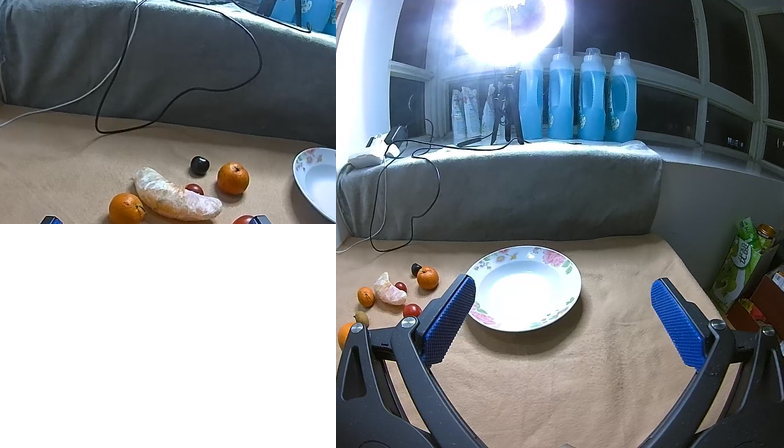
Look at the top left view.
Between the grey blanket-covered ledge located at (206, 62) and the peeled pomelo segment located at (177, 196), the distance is 214 millimetres.
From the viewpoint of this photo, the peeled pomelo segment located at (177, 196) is 292 millimetres away.
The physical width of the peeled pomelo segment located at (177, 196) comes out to 37 millimetres.
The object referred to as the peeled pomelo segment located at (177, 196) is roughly 99 millimetres long.
